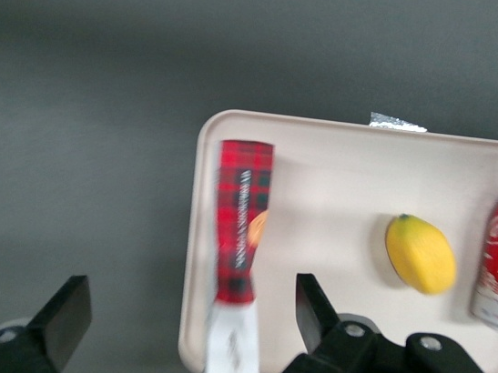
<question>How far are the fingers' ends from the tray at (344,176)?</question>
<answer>24.6 centimetres</answer>
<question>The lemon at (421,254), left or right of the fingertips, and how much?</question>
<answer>Right by 19.8 centimetres</answer>
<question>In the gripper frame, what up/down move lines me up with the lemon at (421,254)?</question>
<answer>Down by 5.4 centimetres</answer>
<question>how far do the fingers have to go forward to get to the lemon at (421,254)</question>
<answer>14.5 centimetres</answer>
